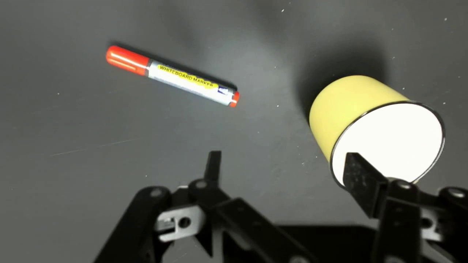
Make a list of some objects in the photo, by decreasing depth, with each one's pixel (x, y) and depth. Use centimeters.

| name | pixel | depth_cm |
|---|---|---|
| red whiteboard marker | [120, 57] | 25.1 |
| yellow enamel mug | [403, 138] | 22.2 |

